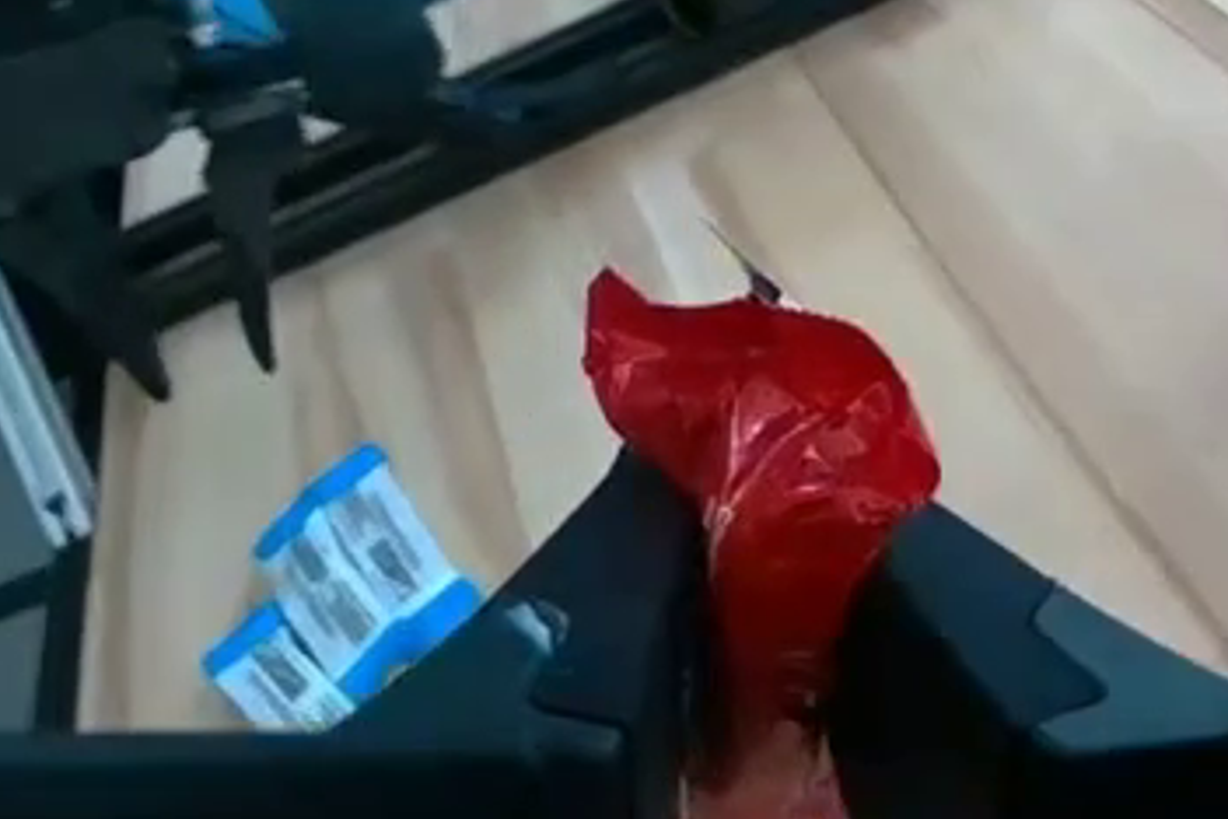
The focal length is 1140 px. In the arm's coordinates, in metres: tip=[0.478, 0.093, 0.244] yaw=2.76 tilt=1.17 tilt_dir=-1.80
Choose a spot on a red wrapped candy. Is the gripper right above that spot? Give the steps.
Red wrapped candy: at (746, 442)
Spot straight below the gripper: (767, 503)
Error right in the image ≈ 0.004 m
Error up in the image ≈ -0.009 m (measured parallel to the ground, though from here the point appears above the landing spot)
Image right, in the arm's axes = (cos(yaw), sin(yaw)) = (cos(2.76), sin(2.76)) = (-0.928, 0.372)
Image up, in the arm's axes = (-sin(yaw), cos(yaw)) = (-0.372, -0.928)
Move = error right * image right + error up * image up = 0.004 * (-0.928, 0.372) + (-0.009) * (-0.372, -0.928) = (0.000, 0.010) m
Target = tip + move = (0.478, 0.093) + (0.000, 0.010) = (0.478, 0.103) m
Distance to move = sqrt(0.000^2 + 0.010^2) = 0.010 m
Lined up (within 0.02 m)? 0.010 < 0.02, so yes
